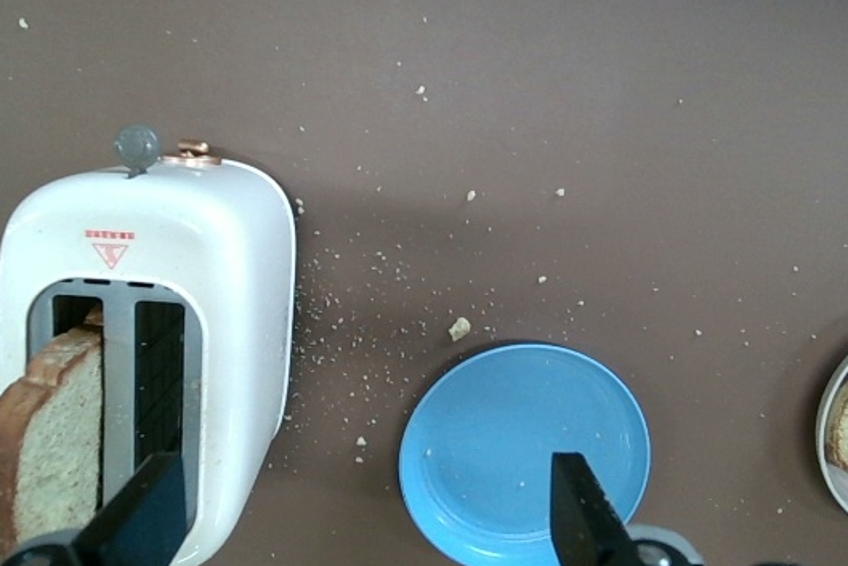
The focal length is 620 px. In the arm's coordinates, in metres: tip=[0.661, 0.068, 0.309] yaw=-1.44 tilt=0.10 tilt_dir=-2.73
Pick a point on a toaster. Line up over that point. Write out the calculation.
Toaster: at (177, 241)
Spot straight below the gripper: (384, 236)
Gap right in the image ~ -0.101 m
Gap up in the image ~ 0.031 m
Image right, in the arm's axes = (cos(yaw), sin(yaw)) = (cos(-1.44), sin(-1.44)) = (0.130, -0.991)
Image up, in the arm's axes = (-sin(yaw), cos(yaw)) = (0.991, 0.130)
Move = gap right * image right + gap up * image up = -0.101 * (0.130, -0.991) + 0.031 * (0.991, 0.130) = (0.018, 0.104) m
Target = tip + move = (0.661, 0.068) + (0.018, 0.104) = (0.679, 0.172) m
Length of the move = sqrt(0.018**2 + 0.104**2) = 0.106 m
Lined up to begin with (within 0.02 m)? 0.106 >= 0.02, so no
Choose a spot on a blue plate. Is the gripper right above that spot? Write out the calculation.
Blue plate: at (484, 433)
Spot straight below the gripper: (384, 236)
Gap right in the image ~ 0.077 m
Gap up in the image ~ -0.161 m
Image right, in the arm's axes = (cos(yaw), sin(yaw)) = (cos(-1.44), sin(-1.44)) = (0.130, -0.991)
Image up, in the arm's axes = (-sin(yaw), cos(yaw)) = (0.991, 0.130)
Move = gap right * image right + gap up * image up = 0.077 * (0.130, -0.991) + (-0.161) * (0.991, 0.130) = (-0.150, -0.097) m
Target = tip + move = (0.661, 0.068) + (-0.150, -0.097) = (0.511, -0.029) m
Length of the move = sqrt((-0.150)**2 + (-0.097)**2) = 0.179 m
Lined up (within 0.02 m)? 0.179 >= 0.02, so no
